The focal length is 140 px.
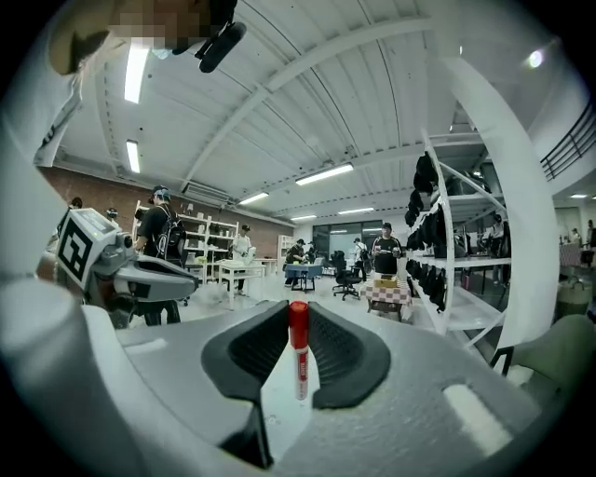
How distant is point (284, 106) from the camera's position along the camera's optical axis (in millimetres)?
1444

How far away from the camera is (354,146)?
82.09 inches

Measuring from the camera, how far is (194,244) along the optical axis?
342.1cm

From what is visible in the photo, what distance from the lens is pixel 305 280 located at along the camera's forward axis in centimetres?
356.6

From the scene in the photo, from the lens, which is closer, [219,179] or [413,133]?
[413,133]

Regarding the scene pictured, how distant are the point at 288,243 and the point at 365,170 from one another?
3.594 meters

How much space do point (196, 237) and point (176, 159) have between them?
226.3 cm

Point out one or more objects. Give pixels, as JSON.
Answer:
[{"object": "pen", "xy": [299, 359]}]

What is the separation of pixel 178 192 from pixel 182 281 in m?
4.955

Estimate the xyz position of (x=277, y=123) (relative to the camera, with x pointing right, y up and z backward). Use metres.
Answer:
(-0.313, 1.607, -1.716)

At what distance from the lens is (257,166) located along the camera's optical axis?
2795 mm

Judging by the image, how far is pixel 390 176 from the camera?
2806 mm

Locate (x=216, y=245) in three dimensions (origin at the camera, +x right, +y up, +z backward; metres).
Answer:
(-2.568, -0.341, -4.032)

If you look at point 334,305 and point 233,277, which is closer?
point 233,277

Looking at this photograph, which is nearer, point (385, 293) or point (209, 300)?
point (385, 293)

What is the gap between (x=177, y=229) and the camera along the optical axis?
3.809 ft

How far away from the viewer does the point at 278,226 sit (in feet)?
18.713

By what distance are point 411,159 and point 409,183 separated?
103.1 centimetres
